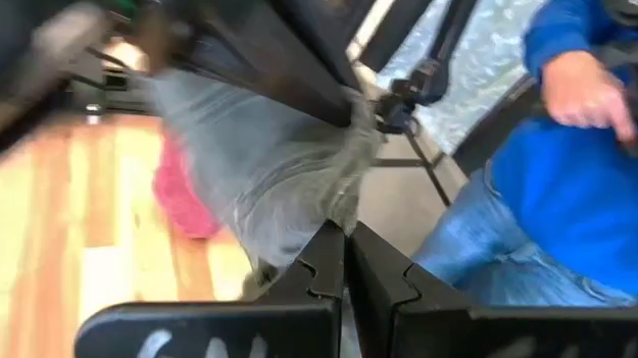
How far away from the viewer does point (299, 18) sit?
about 11.9 cm
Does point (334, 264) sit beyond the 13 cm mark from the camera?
no
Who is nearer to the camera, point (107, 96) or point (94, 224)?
point (94, 224)
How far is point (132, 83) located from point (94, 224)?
about 23.6 cm
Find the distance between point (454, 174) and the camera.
about 234.9 cm
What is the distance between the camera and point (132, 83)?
about 50.5 cm
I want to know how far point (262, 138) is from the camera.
about 13.5 cm
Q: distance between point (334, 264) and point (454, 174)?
about 247.2 cm
